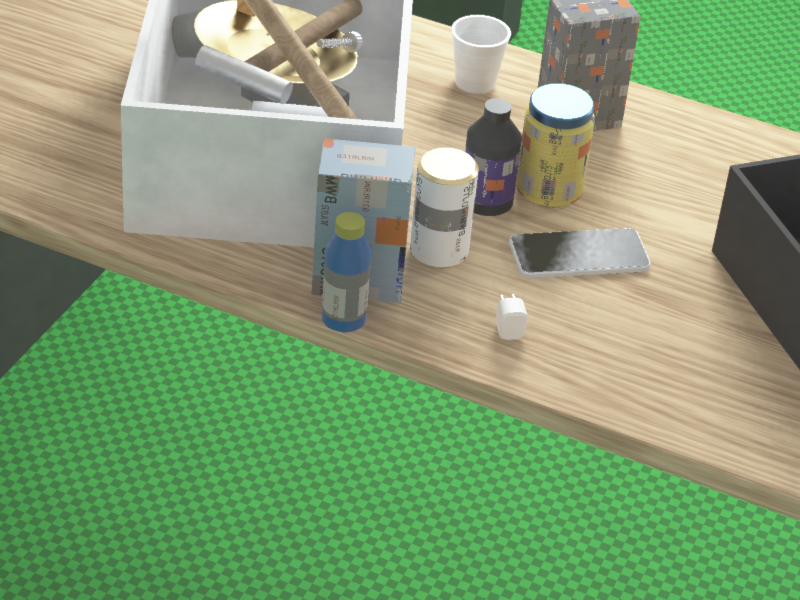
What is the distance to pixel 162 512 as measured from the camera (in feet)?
9.06

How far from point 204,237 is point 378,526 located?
706mm

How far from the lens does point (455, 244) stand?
2.18 metres

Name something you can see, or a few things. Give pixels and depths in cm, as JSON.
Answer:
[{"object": "bottle", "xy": [494, 157], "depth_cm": 222.6}, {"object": "can", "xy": [443, 207], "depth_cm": 214.0}]

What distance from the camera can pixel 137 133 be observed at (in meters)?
2.12

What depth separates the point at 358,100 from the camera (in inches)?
95.92

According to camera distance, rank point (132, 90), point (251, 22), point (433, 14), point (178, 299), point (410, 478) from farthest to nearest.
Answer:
1. point (433, 14)
2. point (178, 299)
3. point (410, 478)
4. point (251, 22)
5. point (132, 90)

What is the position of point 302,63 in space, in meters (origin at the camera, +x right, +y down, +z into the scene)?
(-0.108, -0.262, 2.200)

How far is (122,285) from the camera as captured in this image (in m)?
3.13

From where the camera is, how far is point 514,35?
3.77 meters

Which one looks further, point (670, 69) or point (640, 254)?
point (670, 69)

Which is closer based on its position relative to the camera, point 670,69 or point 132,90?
point 132,90

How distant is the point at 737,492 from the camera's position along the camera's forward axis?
198.9cm

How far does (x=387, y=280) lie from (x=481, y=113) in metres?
0.39

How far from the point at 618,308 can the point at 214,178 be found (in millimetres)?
462

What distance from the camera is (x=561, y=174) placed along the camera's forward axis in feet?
7.42

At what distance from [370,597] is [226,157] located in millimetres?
780

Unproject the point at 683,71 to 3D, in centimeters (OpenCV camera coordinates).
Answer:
(53.2, -42.9, 372.8)
